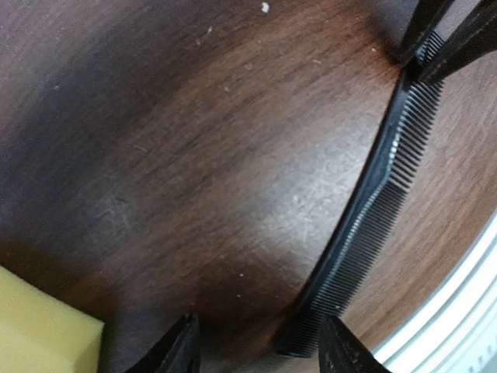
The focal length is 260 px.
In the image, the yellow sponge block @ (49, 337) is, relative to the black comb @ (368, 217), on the left.
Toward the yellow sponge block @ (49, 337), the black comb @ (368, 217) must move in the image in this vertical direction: down.
